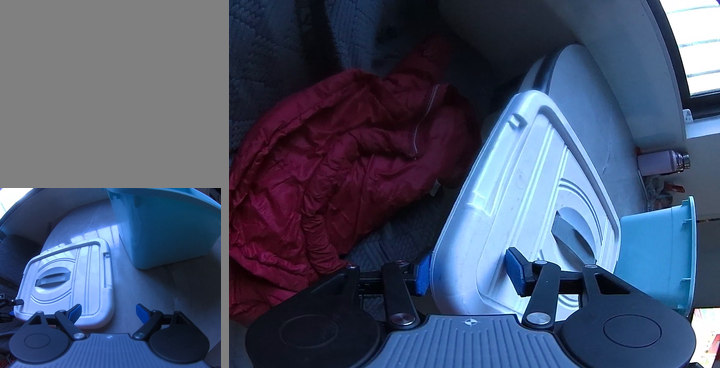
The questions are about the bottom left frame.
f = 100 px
In terms of distance from the camera, does the white plastic lid @ (69, 279) exceed the light blue plastic bin @ (165, 229)? (yes/no)
yes
In terms of distance from the camera, does pixel (25, 275) exceed pixel (140, 285)? (yes/no)
yes
In terms of distance from the camera, does pixel (55, 212) exceed pixel (162, 293)? (yes/no)
yes
In terms of distance from the camera, does pixel (59, 206) exceed pixel (70, 245)? (yes/no)
yes
Using depth, how far is the light blue plastic bin @ (165, 229) from pixel (55, 212)?
70.8 centimetres
At what distance from the camera does pixel (132, 311) appear?
17.9 centimetres
distance from pixel (59, 206) to the white plastic lid @ (69, 279)?
59.5 centimetres
Between pixel (25, 275) and pixel (70, 245), what's the distance?
19.6 centimetres
